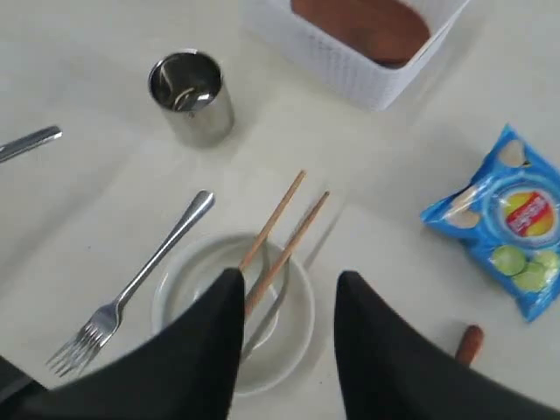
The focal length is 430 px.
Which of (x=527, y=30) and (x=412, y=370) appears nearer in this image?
(x=412, y=370)

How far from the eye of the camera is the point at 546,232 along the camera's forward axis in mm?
364

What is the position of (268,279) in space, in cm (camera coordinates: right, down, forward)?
(-0.9, 7.0, 34.4)

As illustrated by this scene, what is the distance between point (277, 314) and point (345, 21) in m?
0.30

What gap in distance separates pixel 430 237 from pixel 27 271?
0.38m

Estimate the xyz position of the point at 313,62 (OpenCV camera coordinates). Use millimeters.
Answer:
(35, -133, 443)

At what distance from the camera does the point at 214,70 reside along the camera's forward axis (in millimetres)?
393

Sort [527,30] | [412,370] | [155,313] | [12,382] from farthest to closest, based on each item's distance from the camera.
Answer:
[527,30] > [12,382] > [155,313] > [412,370]

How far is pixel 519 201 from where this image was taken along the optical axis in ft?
1.24

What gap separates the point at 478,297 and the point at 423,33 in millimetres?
265

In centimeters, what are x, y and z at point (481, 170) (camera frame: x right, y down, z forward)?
(18.2, -2.0, 39.0)

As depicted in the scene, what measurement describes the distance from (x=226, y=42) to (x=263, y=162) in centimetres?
15.6

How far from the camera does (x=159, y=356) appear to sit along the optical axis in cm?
7.2

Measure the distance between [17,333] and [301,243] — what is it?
272mm

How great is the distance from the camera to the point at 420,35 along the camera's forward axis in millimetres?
446

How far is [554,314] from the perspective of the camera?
1.234 ft

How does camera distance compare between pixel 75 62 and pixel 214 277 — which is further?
pixel 75 62

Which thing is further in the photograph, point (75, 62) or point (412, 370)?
point (75, 62)

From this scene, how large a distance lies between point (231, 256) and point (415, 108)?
0.800 feet

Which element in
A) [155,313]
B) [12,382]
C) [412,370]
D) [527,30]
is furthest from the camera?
[527,30]

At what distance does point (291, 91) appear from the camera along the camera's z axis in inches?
18.37

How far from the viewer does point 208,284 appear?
15.41 inches

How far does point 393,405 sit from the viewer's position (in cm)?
6.4
